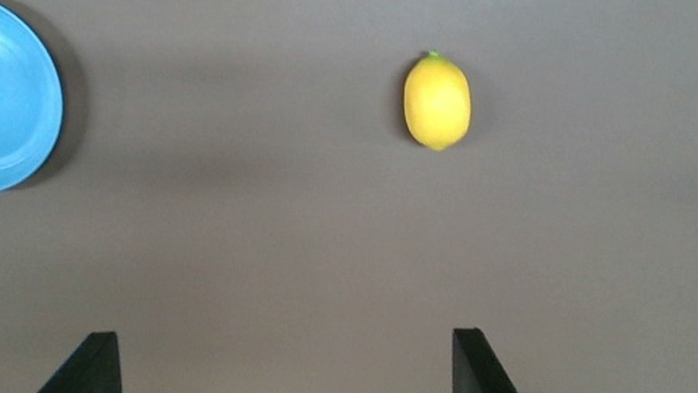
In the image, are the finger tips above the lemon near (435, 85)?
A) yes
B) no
B)
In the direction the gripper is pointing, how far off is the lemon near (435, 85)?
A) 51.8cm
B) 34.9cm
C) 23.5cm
B)
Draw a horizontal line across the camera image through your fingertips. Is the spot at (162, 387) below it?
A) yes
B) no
A)
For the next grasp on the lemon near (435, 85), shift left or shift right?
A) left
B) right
B)
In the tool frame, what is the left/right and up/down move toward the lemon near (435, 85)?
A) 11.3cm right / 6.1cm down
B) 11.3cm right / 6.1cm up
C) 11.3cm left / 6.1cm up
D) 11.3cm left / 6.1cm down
B)
